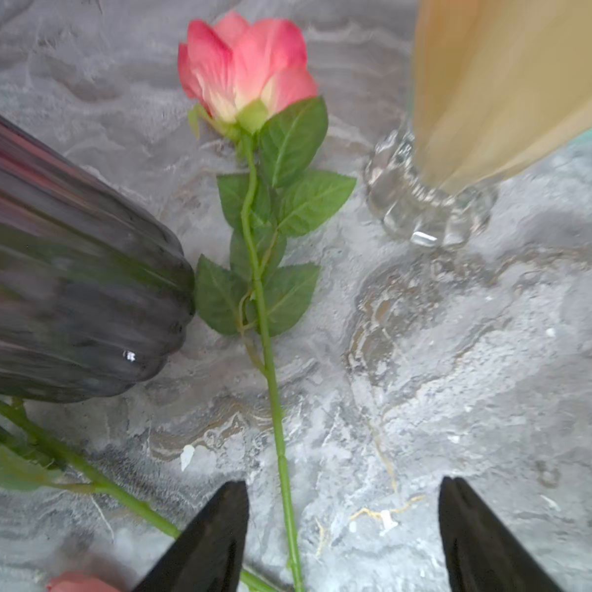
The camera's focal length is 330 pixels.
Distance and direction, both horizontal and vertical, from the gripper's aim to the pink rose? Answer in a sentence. That's 5.1 centimeters to the left and 11.1 centimeters up.
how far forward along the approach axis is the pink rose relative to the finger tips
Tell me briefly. 14.4 centimeters along the approach axis.
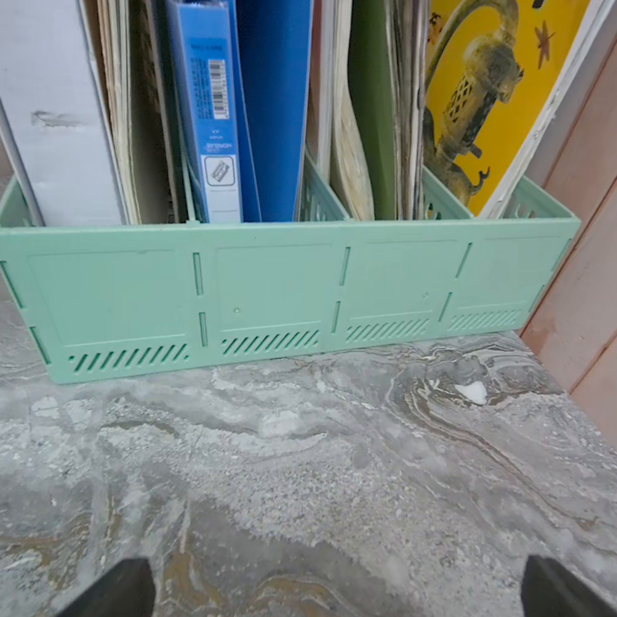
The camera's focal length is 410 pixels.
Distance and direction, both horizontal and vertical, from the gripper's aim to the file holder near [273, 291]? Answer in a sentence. That's 3.9 centimeters to the left and 1.3 centimeters up.
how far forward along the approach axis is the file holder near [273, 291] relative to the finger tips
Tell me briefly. 15.2 centimeters along the approach axis.
